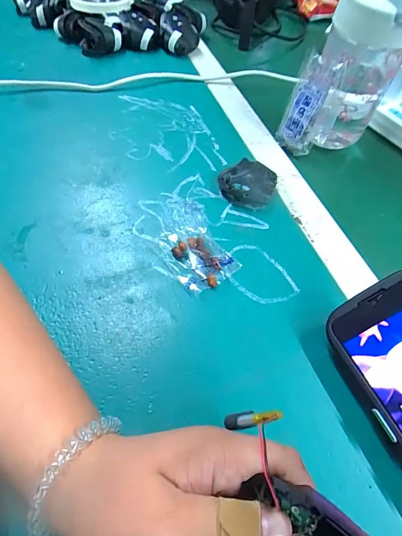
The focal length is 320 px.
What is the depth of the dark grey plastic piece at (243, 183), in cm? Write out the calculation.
Opposite edges: (217, 183), (277, 183)
Real size ≈ 6.4 cm
Size in the image = 277 - 217 = 60 px
Distance = focal length * real size / size in the image = 320 * 6.4 / 60 = 34.1 cm
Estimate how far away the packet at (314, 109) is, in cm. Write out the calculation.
Opposite edges: (331, 61), (293, 156)
Real size ≈ 11.7 cm
Size in the image = sqrt((331 - 293)^2 + (156 - 61)^2) = 102 px
Distance = focal length * real size / size in the image = 320 * 11.7 / 102 = 36.7 cm
